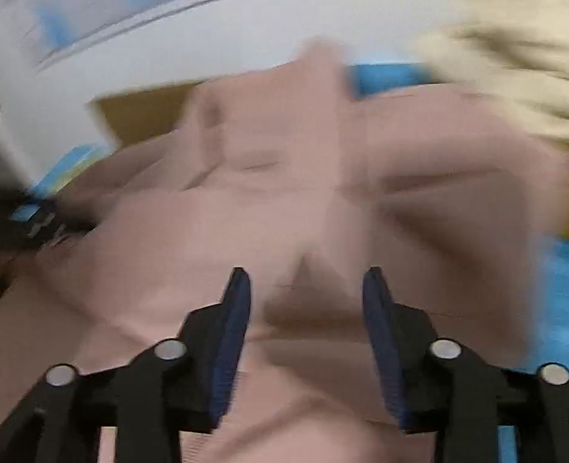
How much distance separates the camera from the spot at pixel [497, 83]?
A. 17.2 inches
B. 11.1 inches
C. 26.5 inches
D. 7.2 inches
D. 7.2 inches
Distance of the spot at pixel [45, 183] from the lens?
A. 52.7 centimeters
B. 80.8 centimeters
A. 52.7 centimeters
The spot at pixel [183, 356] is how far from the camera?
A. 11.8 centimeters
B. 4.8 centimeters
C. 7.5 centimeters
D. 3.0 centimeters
C. 7.5 centimeters
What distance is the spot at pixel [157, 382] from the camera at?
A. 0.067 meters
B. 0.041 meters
A. 0.067 meters
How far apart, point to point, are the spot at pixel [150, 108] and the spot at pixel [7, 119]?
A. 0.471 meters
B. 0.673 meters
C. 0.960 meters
C. 0.960 meters
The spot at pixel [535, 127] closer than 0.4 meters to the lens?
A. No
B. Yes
B. Yes
